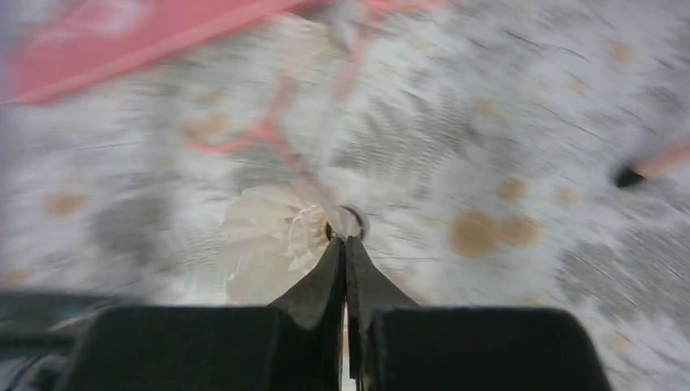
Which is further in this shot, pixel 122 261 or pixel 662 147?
pixel 122 261

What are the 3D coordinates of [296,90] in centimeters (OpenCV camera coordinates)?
(-6.0, -12.5, 40.5)

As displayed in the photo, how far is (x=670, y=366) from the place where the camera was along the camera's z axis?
0.938ft

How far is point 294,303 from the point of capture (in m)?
0.079

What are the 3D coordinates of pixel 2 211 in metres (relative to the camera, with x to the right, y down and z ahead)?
(-0.589, 0.020, 0.593)

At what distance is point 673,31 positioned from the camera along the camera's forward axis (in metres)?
0.290

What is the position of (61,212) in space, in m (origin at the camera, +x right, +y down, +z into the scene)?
(-0.443, 0.019, 0.537)

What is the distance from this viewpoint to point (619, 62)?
30.1 centimetres

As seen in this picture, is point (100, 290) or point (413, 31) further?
point (100, 290)

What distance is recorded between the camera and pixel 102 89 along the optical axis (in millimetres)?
511

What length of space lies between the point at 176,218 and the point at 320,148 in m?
0.222

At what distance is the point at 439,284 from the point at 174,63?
1.410ft

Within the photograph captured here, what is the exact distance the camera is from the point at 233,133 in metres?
0.432

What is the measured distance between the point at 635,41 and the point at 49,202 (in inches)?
30.39

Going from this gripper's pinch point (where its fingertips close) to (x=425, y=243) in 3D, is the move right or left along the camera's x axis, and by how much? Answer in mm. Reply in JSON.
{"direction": "right", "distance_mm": 79}

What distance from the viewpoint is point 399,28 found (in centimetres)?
36.6

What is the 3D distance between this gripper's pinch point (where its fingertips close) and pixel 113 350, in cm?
12.0

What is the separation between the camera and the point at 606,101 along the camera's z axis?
11.97 inches

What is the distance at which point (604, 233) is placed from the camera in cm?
30.3

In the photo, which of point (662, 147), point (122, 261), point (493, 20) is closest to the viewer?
point (662, 147)

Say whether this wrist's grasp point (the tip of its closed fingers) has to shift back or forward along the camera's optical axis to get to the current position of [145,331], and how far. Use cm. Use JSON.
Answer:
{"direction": "back", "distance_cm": 11.7}

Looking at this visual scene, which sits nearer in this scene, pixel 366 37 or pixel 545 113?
pixel 545 113

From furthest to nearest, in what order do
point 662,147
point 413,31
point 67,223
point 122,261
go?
point 67,223 > point 122,261 > point 413,31 > point 662,147

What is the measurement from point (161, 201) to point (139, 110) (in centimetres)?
13.4

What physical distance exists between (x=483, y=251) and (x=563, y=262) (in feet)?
0.222

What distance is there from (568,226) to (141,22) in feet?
1.804

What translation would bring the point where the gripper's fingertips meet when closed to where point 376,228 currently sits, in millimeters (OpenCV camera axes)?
(30, 12, 221)
